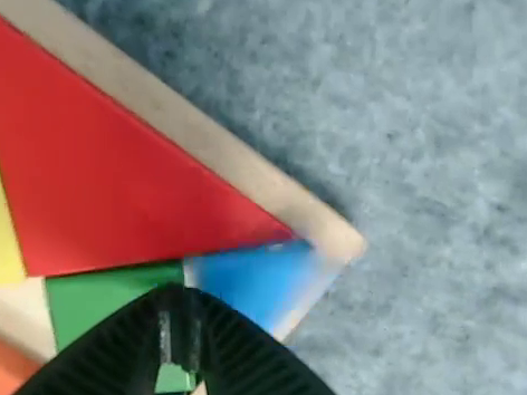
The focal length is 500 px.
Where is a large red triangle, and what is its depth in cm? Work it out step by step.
Pixel: (104, 194)
Edge pixels: (21, 251), (125, 109)
Apparent size = sqrt((125 - 21)**2 + (251 - 109)**2) = 176 px
Actual size ~ 4.4 cm
Distance from the camera = focal length * actual size / apparent size = 500 * 4.4 / 176 = 12.5 cm
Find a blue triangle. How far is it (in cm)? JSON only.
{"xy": [262, 281], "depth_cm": 12.7}
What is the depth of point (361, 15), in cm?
11.8
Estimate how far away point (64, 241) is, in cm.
12.3
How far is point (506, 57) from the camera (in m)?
0.120
